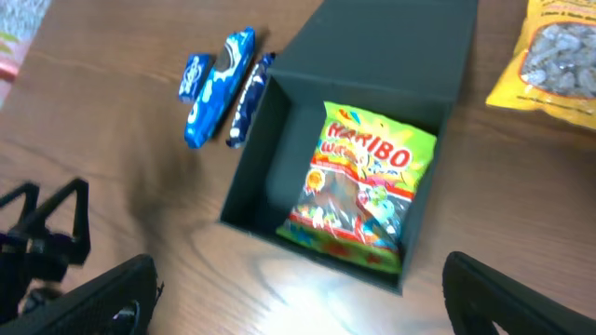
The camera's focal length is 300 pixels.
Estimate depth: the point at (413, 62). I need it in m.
0.316
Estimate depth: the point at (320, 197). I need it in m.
0.353
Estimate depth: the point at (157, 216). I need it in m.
0.455
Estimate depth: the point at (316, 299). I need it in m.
0.352
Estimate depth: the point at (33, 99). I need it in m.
0.635
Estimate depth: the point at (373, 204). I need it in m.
0.340
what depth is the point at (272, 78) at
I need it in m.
0.353
